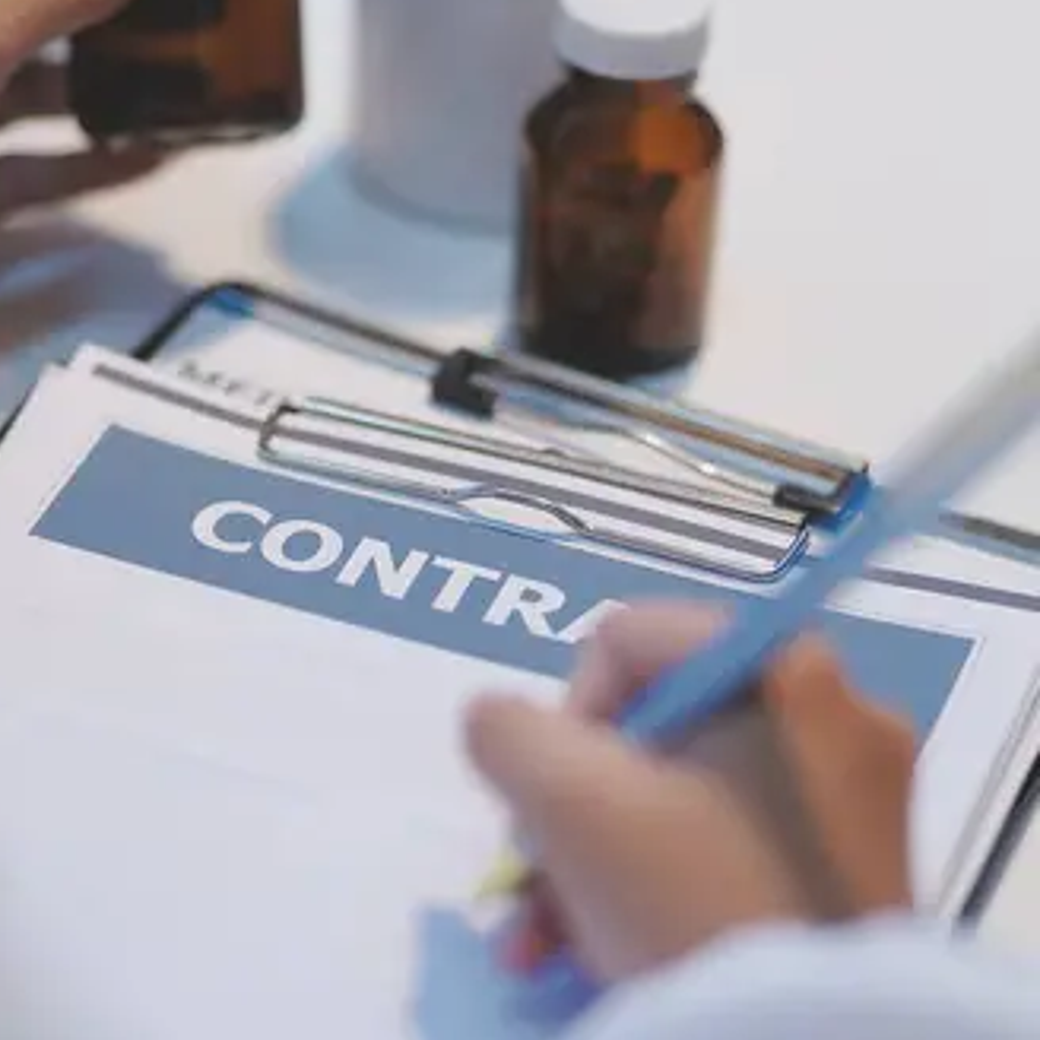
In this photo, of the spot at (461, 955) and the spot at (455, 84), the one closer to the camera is the spot at (461, 955).
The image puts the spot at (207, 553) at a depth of 27.9 inches.
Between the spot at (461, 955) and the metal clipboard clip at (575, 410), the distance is 6.0 inches.
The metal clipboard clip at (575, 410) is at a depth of 29.9 inches.
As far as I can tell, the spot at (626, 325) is 30.4 inches from the camera.
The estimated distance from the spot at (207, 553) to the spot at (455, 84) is 5.6 inches.
